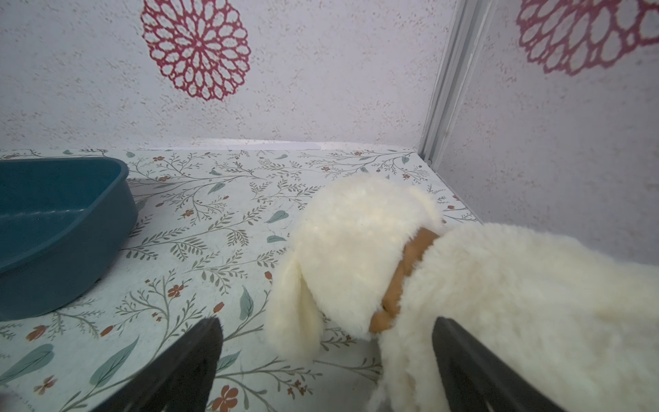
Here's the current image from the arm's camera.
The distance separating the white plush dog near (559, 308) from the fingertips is 10.1 centimetres.
